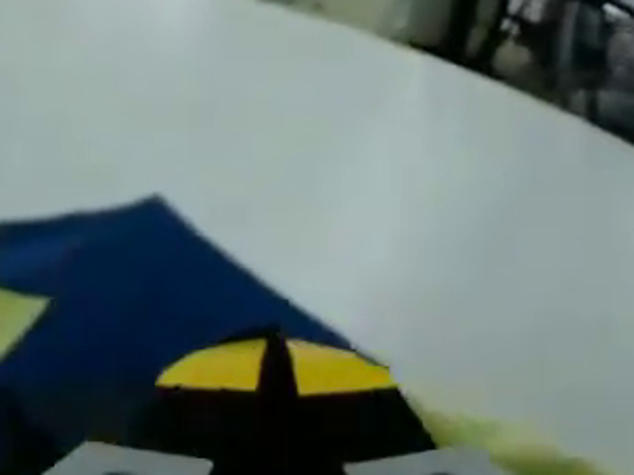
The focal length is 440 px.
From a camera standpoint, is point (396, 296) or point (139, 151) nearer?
point (396, 296)

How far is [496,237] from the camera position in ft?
0.819

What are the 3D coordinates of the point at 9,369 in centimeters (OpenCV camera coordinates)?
(-11.9, 5.9, 14.2)

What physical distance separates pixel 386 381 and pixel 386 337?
9.8 centimetres

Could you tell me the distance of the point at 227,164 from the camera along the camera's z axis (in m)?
0.265

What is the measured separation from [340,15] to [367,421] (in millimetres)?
3202

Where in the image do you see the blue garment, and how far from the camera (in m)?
(109, 302), 0.177 m

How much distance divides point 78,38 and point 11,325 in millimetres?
350

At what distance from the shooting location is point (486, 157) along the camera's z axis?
312 millimetres

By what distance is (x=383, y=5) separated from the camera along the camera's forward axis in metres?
3.231

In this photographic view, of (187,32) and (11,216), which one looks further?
(187,32)

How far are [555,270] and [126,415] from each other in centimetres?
22.9

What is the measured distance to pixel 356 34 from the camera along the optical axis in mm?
473

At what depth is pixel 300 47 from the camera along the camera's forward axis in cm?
42.0

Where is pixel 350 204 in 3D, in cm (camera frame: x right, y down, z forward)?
(1.9, -1.9, 25.5)

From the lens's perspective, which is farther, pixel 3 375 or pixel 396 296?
pixel 396 296

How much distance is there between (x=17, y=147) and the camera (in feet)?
0.794

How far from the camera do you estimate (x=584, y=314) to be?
21.2 cm

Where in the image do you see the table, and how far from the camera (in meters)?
(277,116), 0.315 meters
